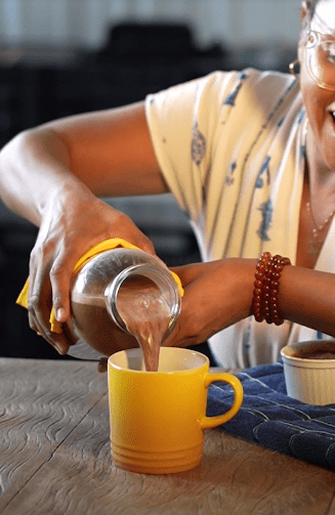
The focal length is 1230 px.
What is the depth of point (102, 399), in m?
1.267
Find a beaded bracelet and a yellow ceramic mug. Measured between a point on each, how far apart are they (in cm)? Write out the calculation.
Beaded bracelet: pixel (267, 288), depth ≈ 128.6 cm
Yellow ceramic mug: pixel (162, 410), depth ≈ 106.5 cm
Gap in the image plane ≈ 14.8 cm
Depth gap = 128.6 - 106.5 = 22.1 cm
Total distance = sqrt(gap in the image plane^2 + depth gap^2) = sqrt(14.8^2 + 22.1^2) = 26.6 cm
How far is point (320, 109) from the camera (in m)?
1.431
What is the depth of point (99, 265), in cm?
112.3
